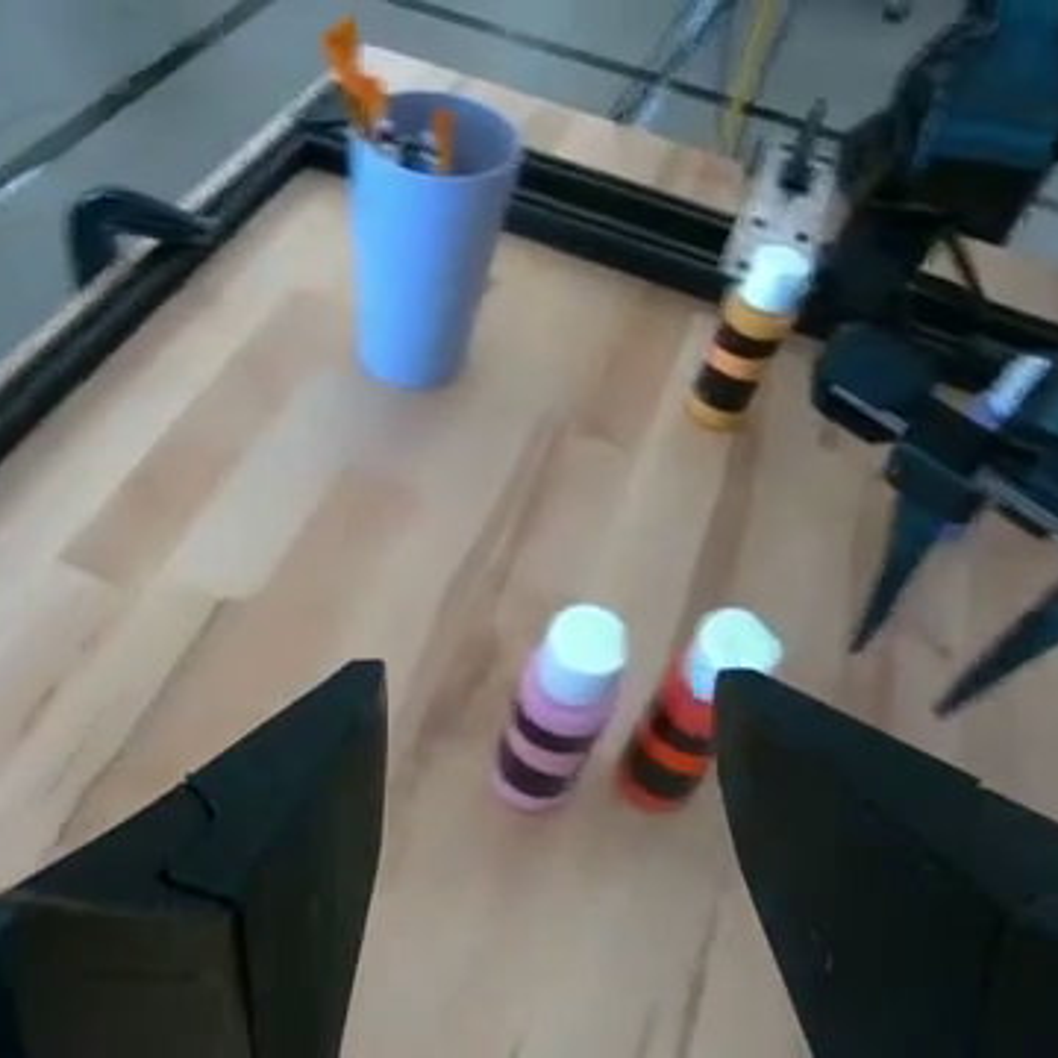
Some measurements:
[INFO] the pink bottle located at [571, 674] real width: 2.9 centimeters
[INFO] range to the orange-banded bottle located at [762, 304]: 46.1 centimeters
